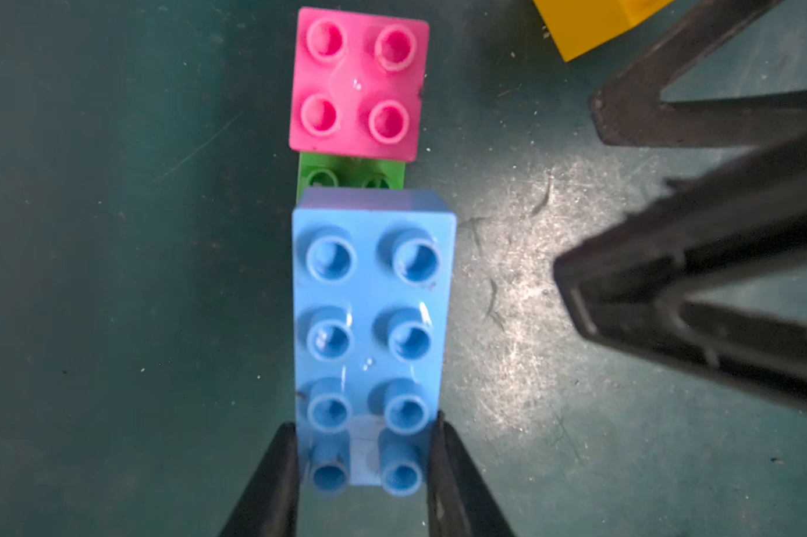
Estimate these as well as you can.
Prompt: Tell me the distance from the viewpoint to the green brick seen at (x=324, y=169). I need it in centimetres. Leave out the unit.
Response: 10.7

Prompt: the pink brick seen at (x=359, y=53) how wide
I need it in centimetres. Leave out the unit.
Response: 3.0

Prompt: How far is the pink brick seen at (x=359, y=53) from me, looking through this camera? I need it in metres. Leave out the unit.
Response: 0.090

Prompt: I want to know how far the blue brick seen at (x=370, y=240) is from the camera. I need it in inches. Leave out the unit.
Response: 3.1

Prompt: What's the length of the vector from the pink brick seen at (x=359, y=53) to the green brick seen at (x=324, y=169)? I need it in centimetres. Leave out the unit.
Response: 3.0

